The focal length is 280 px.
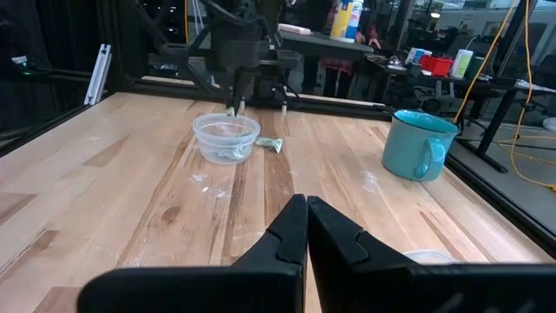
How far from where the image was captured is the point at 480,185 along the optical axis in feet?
1.560

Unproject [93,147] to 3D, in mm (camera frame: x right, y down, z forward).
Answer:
(-293, -16, 438)

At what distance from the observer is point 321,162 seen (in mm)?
501

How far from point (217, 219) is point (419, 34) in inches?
144.17

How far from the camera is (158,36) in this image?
66.6 cm

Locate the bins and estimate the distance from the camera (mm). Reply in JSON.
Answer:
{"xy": [437, 66], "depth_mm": 2394}

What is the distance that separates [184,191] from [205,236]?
0.293ft

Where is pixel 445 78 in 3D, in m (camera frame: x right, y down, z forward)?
(1.399, -0.672, 2.383)

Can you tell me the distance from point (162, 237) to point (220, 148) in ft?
0.543

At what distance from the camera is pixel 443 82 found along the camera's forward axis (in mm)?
2468

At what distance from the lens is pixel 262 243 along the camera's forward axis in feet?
0.223

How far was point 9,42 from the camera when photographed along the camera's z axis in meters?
0.671

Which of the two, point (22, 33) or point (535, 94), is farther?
point (535, 94)

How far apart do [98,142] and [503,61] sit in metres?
3.905

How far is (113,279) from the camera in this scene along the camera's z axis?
35 millimetres

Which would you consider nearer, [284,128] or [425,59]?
[284,128]

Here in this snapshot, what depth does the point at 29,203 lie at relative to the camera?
31.4 cm

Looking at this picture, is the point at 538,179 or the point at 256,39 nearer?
the point at 256,39
